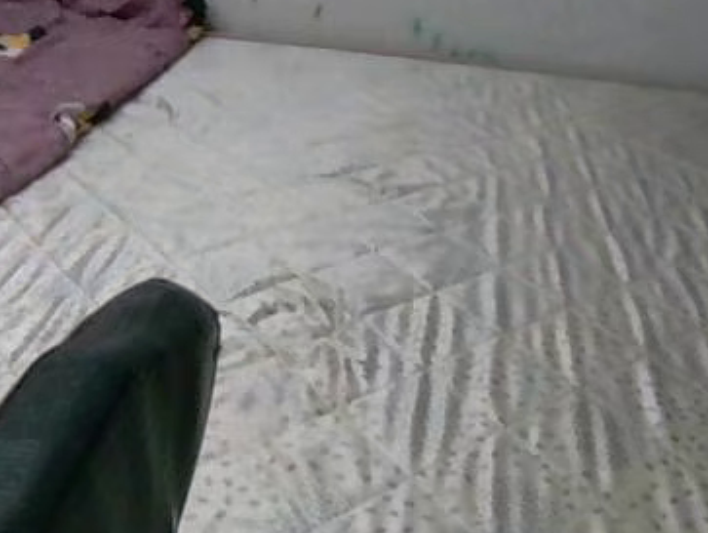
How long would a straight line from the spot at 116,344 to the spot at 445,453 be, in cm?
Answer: Roughly 57.9 cm in a straight line.
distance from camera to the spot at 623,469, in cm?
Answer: Depth: 62.3 cm.
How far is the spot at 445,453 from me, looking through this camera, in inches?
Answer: The depth is 24.8 in.
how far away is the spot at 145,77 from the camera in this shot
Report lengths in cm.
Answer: About 130.5 cm.
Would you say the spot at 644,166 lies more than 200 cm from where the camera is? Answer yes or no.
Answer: no
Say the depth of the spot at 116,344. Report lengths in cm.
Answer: Estimated at 7.8 cm.
